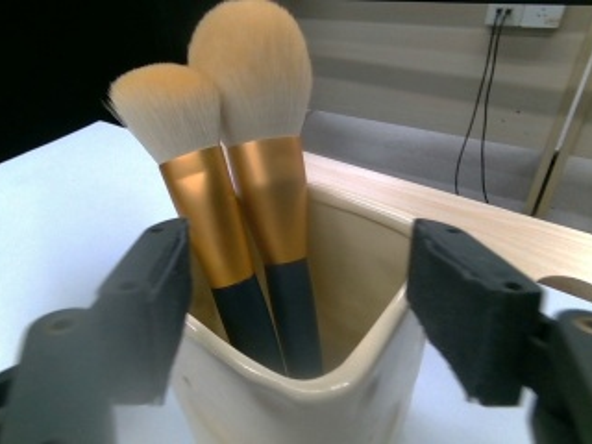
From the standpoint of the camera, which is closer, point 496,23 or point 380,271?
point 380,271

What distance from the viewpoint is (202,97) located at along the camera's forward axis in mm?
109

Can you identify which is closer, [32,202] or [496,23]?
[32,202]

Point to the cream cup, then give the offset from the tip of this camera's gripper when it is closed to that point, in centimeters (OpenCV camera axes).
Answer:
(354, 389), offset (1.4, 3.3, -1.8)

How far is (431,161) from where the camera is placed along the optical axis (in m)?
1.447

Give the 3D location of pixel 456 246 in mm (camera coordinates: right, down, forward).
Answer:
(32, 5, 83)

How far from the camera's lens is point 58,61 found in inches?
39.02

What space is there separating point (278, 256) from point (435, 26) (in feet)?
4.174

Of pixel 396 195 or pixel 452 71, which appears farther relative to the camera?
pixel 452 71

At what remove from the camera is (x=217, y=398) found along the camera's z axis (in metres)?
0.099

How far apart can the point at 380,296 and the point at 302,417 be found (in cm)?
7.7

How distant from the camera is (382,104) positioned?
55.78 inches

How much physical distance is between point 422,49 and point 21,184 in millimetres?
1187

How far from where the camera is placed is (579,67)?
3.567 feet

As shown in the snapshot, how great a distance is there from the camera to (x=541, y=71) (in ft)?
3.700

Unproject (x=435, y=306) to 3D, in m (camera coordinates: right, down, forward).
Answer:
(0.028, 0.017, 0.083)

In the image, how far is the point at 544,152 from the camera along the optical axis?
1.241m

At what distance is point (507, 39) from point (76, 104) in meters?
1.187
